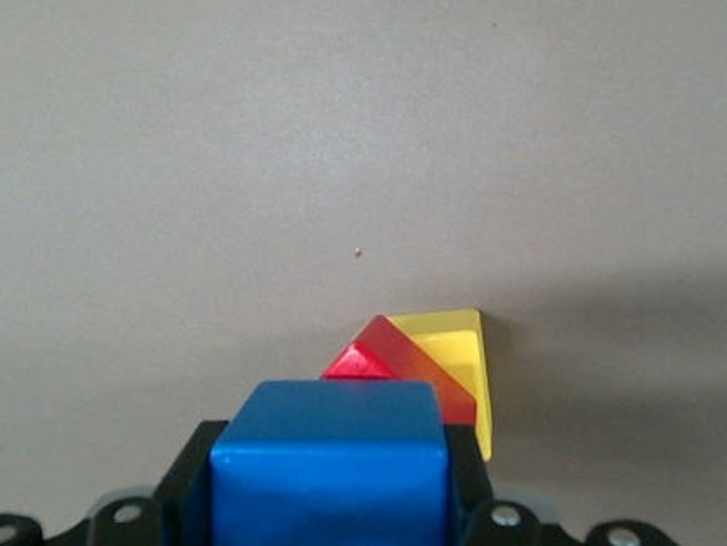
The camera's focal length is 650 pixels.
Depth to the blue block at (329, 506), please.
I'd say 13.5 centimeters.

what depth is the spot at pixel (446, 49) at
Depth: 27.1 centimeters.

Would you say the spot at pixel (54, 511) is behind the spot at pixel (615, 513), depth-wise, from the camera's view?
Yes

